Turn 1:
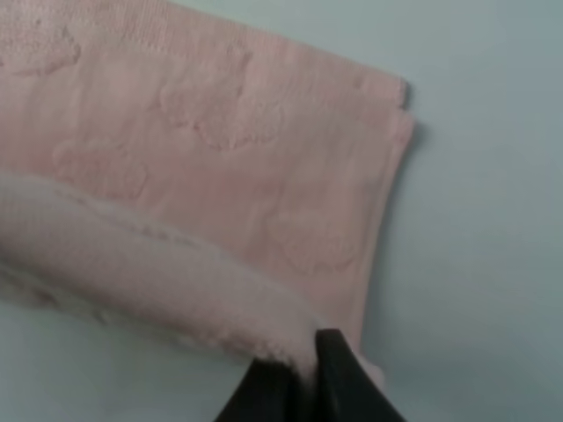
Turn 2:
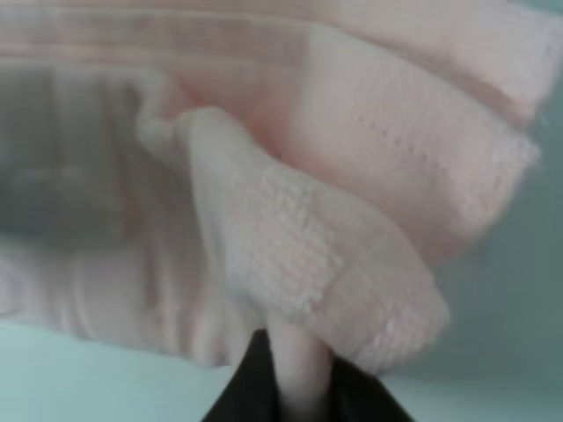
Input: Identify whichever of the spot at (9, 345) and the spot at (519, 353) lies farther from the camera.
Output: The more distant is the spot at (9, 345).
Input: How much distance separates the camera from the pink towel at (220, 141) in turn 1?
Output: About 24.0 cm.
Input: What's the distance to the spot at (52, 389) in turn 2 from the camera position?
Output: It's roughly 25.9 cm from the lens.
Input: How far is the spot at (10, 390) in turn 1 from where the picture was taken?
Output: About 20.8 cm from the camera.
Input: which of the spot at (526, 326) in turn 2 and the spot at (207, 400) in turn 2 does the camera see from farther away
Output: The spot at (526, 326) in turn 2, it's more distant.
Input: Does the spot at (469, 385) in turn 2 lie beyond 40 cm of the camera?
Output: No.
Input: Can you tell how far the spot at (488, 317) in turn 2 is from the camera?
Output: It's 18.2 cm away.
